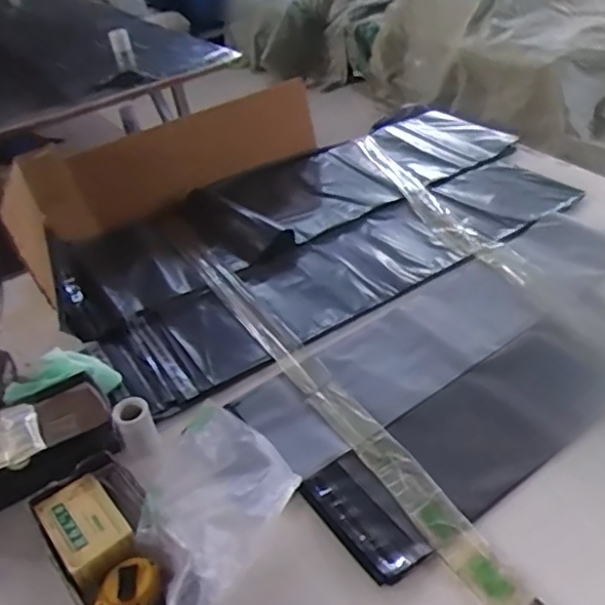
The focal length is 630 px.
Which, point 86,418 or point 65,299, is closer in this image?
point 86,418

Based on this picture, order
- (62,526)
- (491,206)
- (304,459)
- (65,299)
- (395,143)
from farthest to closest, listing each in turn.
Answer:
(395,143), (491,206), (65,299), (304,459), (62,526)

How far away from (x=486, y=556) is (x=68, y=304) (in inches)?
28.85

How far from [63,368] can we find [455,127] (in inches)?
38.18

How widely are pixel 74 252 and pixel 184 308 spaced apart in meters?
0.259

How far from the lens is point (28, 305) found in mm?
935

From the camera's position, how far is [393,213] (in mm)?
1128

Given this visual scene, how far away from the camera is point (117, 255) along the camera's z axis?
1.134m

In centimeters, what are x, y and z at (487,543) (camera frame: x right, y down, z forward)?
(18.7, 24.4, 63.0)

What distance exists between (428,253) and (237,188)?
1.471ft

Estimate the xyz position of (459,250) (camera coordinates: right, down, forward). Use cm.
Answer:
(26.0, -8.6, 103.4)

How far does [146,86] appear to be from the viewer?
6.200ft

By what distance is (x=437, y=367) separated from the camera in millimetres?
828

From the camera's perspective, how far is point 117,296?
1.001 meters

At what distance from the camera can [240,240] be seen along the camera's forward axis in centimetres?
115.0

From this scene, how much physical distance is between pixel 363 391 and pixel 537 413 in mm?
210

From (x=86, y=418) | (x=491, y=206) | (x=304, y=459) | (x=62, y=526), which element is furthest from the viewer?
(x=491, y=206)

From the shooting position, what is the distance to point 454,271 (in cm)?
99.8

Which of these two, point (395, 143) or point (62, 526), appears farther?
point (395, 143)

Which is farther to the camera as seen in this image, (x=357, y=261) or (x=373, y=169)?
(x=373, y=169)

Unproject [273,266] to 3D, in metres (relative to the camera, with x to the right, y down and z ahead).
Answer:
(-0.049, -0.061, 1.052)

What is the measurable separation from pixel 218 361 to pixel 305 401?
146 mm

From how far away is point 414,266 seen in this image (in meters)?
1.017
